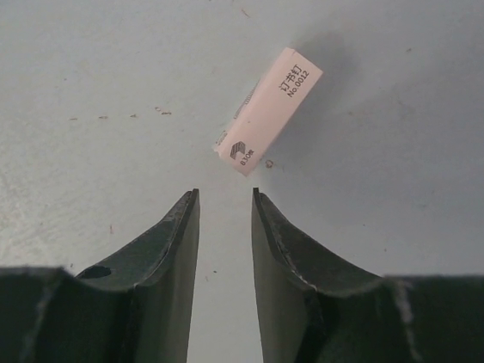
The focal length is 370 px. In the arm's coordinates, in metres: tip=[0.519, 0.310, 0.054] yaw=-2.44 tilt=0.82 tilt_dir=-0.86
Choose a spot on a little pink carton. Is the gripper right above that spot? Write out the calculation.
Little pink carton: pixel (267, 111)
Going straight down, the gripper lands at: (225, 185)
Offset right in the picture ≈ 0.018 m
Offset up in the picture ≈ 0.035 m
Picture right, in the arm's axes = (cos(yaw), sin(yaw)) = (cos(-2.44), sin(-2.44)) = (-0.764, -0.645)
Picture up, in the arm's axes = (-sin(yaw), cos(yaw)) = (0.645, -0.764)
Move = offset right × picture right + offset up × picture up = 0.018 × (-0.764, -0.645) + 0.035 × (0.645, -0.764) = (0.009, -0.038) m
Goal = tip + move = (0.519, 0.310) + (0.009, -0.038) = (0.528, 0.272) m
Distance to move = √(0.009² + (-0.038)²) = 0.039 m
Lined up (within 0.02 m)? 0.039 ≥ 0.02, so no
